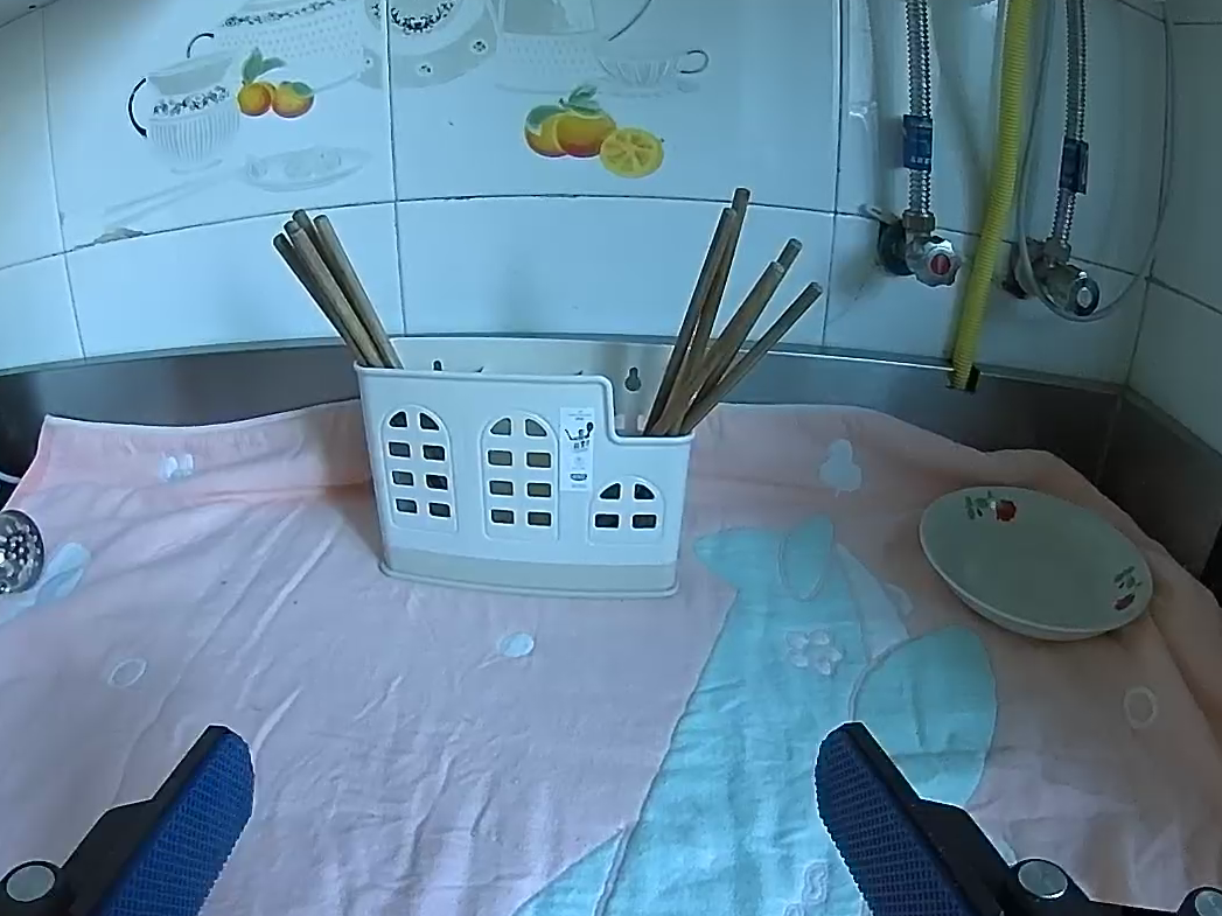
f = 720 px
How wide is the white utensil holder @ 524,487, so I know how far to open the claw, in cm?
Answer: 18.6 cm
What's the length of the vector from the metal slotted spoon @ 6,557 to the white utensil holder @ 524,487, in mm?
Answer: 402 mm
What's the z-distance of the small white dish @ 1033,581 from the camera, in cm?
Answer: 41.3 cm
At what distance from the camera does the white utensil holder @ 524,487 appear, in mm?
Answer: 410 mm
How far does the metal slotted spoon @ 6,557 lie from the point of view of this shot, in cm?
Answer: 44.5 cm
